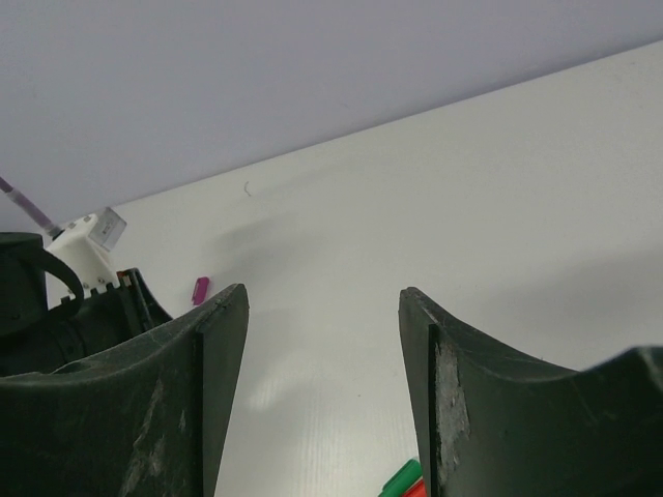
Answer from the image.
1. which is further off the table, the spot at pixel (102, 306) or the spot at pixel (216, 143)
The spot at pixel (102, 306).
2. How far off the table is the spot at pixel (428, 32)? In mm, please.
About 107 millimetres.
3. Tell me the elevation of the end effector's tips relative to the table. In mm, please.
About 231 millimetres.
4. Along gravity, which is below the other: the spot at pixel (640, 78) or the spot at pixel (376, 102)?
The spot at pixel (640, 78).
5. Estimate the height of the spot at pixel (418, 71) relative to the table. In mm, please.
About 63 millimetres.
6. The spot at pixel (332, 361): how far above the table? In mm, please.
About 0 millimetres.
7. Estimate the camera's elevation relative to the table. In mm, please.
About 351 millimetres.
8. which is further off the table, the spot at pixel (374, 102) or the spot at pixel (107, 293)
The spot at pixel (107, 293).
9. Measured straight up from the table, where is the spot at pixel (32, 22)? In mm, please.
About 275 millimetres.
